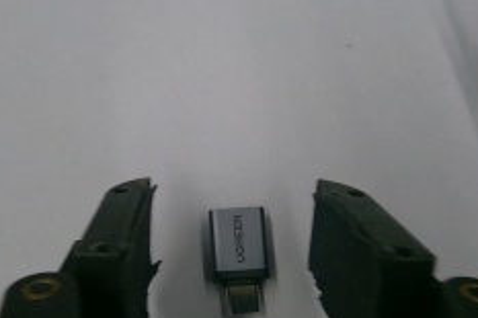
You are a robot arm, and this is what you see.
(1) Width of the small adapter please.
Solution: 0.014 metres.
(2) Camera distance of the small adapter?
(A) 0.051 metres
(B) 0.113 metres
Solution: (B)
